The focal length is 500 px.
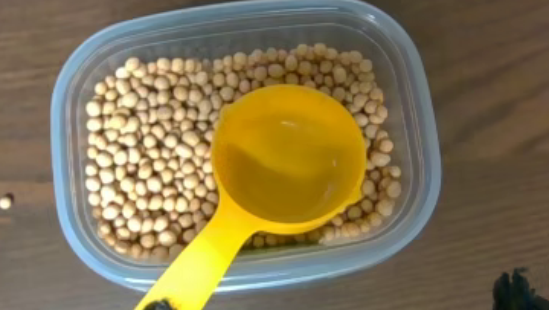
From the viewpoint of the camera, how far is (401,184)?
218 millimetres

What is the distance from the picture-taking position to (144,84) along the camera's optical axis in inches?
8.99

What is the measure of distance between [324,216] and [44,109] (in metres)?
0.177

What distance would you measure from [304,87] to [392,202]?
63 millimetres

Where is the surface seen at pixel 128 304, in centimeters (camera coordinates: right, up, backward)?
(-8.0, -8.2, -26.1)

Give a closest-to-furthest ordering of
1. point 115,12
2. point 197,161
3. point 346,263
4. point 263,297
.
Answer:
point 346,263, point 197,161, point 263,297, point 115,12

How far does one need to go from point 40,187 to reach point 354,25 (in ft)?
0.619

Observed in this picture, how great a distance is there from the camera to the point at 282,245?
209 mm

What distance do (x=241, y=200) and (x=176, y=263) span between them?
0.120 ft

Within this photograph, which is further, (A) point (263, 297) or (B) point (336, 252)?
(A) point (263, 297)

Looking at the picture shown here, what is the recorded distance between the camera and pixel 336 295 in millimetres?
268

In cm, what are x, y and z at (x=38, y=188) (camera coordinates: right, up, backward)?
(-13.4, -1.9, -26.8)

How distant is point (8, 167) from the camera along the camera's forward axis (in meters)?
0.269

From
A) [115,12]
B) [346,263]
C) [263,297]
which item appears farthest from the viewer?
[115,12]

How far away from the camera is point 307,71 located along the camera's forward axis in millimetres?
240

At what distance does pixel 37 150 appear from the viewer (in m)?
0.272

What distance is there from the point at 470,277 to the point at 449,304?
1.9 centimetres

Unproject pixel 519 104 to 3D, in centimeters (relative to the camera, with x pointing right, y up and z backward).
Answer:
(13.6, 2.8, -29.2)

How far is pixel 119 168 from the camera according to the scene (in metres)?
0.214

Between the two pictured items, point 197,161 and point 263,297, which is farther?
point 263,297

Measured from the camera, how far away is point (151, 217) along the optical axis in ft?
0.699
